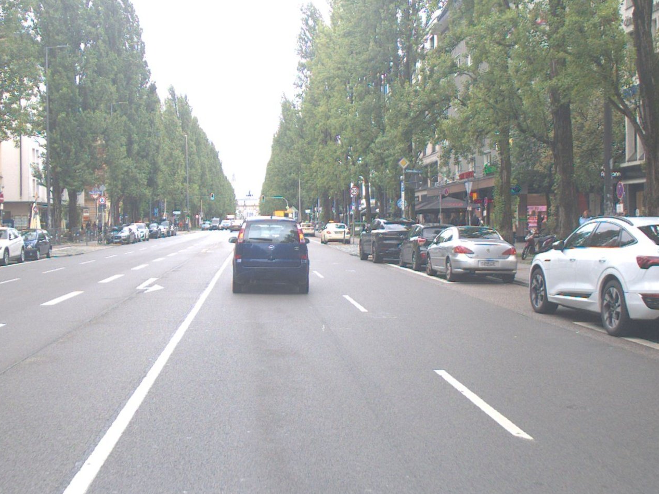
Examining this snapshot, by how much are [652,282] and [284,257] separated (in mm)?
7970

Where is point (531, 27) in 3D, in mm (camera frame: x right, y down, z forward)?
(5170, -5360, 21763)

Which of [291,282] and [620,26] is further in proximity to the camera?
[620,26]

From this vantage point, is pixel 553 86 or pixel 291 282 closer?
pixel 291 282

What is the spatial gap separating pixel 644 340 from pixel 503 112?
1979cm

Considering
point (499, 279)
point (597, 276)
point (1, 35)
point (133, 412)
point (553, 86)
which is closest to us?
point (133, 412)

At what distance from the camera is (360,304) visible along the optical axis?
52.4 ft

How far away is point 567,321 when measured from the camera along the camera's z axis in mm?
13678

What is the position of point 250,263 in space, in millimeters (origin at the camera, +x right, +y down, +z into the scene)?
(-1636, 340, 17385)

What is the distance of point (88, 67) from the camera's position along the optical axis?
66988 millimetres

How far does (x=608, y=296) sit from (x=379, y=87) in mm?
58346

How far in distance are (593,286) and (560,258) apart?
131 cm

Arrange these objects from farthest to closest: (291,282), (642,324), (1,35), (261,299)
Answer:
(1,35) → (291,282) → (261,299) → (642,324)

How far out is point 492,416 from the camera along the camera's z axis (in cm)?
683

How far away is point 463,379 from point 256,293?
994cm

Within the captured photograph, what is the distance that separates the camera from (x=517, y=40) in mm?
22919

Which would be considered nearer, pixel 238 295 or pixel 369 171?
pixel 238 295

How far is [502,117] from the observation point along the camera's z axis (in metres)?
30.7

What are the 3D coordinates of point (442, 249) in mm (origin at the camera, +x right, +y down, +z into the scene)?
(3119, 51, 23496)

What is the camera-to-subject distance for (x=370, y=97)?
192 ft

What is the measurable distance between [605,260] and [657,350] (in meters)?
2.07

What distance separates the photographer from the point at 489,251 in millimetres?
21867

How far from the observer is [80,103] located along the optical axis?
6577 cm
